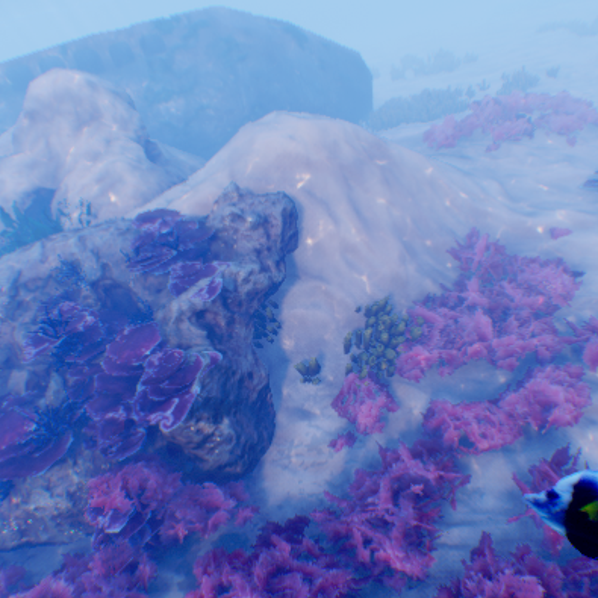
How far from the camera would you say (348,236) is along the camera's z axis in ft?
33.8

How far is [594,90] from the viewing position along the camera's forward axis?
72.6 feet

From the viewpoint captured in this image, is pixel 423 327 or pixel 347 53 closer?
pixel 423 327

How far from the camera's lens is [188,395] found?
6744mm

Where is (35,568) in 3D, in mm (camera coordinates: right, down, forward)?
(-3971, 4076, 7022)

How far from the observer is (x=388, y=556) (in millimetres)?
5633

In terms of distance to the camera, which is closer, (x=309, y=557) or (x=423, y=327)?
(x=309, y=557)

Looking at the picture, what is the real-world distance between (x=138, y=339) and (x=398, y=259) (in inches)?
227

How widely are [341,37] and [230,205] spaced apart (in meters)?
74.7

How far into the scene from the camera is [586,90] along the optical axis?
2239cm

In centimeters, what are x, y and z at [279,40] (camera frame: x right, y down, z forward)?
(-81, -1031, 2017)

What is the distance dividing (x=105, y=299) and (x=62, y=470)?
3.52 metres

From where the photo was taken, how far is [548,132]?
54.3 ft

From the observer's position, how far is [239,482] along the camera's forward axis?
7.28 metres

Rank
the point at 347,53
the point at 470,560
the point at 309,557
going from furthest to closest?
the point at 347,53
the point at 309,557
the point at 470,560

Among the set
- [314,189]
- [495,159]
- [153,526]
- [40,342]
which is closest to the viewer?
[153,526]

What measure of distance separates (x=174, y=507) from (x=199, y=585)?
1181 mm

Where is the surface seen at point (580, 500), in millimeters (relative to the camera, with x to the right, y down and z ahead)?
(1221, 881, 2058)

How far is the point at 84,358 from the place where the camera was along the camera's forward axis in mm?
7986

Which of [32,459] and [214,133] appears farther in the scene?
[214,133]

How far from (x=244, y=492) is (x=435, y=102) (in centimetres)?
2153

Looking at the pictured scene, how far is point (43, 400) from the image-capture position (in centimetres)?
769

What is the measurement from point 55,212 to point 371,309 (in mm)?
9291
